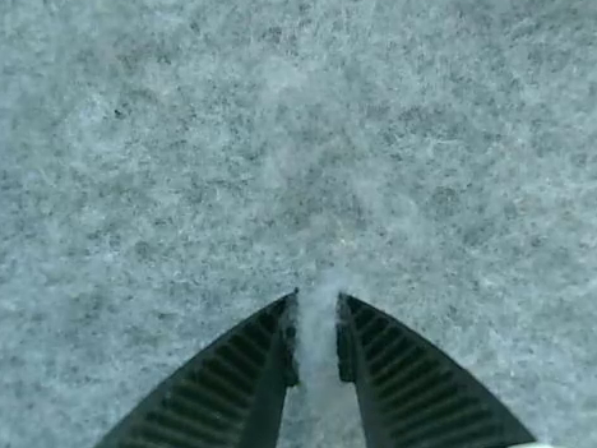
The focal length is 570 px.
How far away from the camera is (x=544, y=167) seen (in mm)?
130

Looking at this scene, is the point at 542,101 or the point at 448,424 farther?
the point at 542,101

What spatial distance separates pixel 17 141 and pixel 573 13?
13.9 centimetres

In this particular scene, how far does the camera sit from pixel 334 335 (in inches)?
5.32

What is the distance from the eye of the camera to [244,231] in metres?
0.140

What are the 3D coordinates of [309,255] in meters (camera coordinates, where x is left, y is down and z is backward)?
(-0.003, 0.008, -0.137)

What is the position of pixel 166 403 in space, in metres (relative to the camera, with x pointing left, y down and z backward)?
(0.021, 0.029, -0.093)

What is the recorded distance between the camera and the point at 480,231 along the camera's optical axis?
0.131 m

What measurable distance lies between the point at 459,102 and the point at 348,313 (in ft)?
0.184

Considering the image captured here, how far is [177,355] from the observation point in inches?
5.55

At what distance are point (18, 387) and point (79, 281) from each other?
0.098 ft

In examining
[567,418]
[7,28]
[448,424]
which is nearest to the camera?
[448,424]

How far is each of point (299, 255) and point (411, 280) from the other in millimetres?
27

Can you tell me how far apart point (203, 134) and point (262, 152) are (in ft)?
0.050

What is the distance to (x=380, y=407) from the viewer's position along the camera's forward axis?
9.3cm

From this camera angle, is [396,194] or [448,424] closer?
[448,424]

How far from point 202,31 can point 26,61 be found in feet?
0.151

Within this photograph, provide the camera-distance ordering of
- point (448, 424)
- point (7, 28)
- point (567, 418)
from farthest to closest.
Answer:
point (7, 28)
point (567, 418)
point (448, 424)

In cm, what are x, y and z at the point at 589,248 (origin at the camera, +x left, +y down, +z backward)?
(-6.6, 0.6, -12.8)

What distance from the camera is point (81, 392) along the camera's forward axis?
144 millimetres

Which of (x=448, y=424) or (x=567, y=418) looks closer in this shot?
(x=448, y=424)

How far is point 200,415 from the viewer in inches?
3.59

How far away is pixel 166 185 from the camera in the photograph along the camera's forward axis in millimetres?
144
